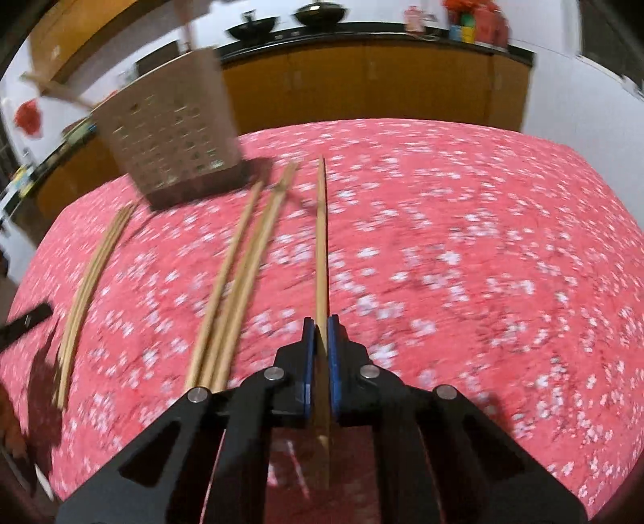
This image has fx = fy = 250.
closer one (the spot at (409, 204), the spot at (429, 139)): The spot at (409, 204)
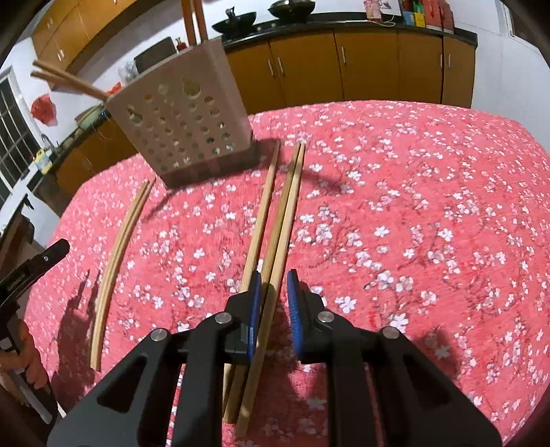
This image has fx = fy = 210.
closer one (the spot at (210, 217), the spot at (290, 232)): The spot at (290, 232)
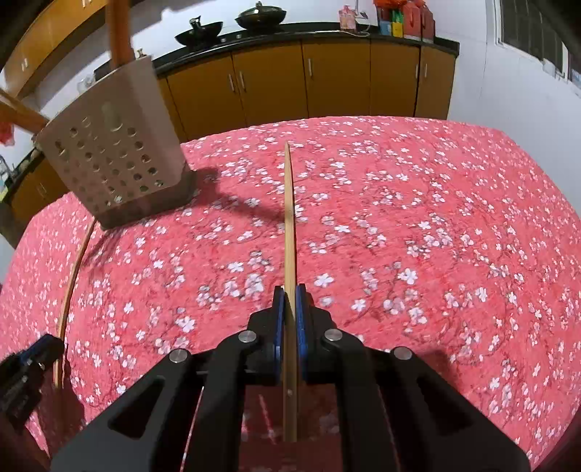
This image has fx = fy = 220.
closer one (the spot at (333, 51), the spot at (298, 261)): The spot at (298, 261)
